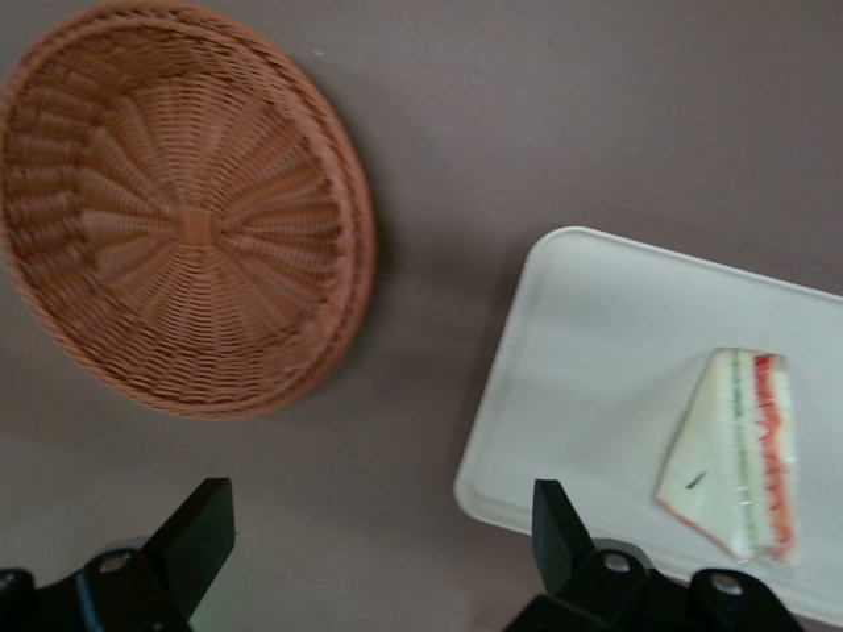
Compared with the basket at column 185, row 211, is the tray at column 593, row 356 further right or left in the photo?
right

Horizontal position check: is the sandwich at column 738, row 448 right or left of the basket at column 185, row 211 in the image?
right

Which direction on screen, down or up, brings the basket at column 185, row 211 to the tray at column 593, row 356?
down

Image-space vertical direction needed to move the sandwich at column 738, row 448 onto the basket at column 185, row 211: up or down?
up

